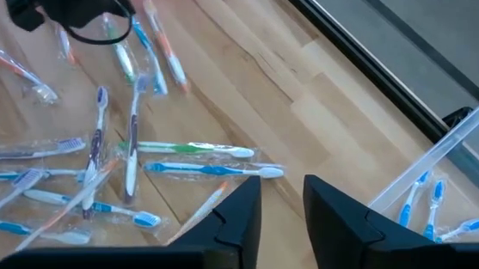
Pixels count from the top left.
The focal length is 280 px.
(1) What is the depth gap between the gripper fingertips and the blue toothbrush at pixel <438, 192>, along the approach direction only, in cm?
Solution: Around 23.8 centimetres.
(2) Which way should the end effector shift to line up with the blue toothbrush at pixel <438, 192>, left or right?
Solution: Right.
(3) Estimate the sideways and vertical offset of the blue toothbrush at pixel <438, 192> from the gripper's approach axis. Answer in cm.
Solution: Right: 23.2 centimetres and down: 14.4 centimetres.
